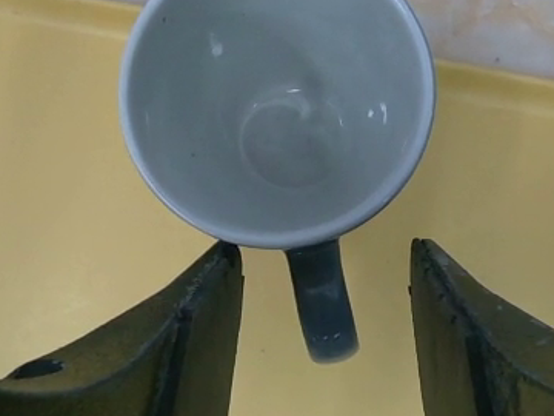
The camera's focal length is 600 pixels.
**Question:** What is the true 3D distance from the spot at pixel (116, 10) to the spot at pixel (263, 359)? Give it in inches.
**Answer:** 5.4 in

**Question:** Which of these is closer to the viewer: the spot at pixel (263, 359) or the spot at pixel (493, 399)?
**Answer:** the spot at pixel (493, 399)

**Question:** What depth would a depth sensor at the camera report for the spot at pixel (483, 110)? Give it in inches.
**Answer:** 8.3 in

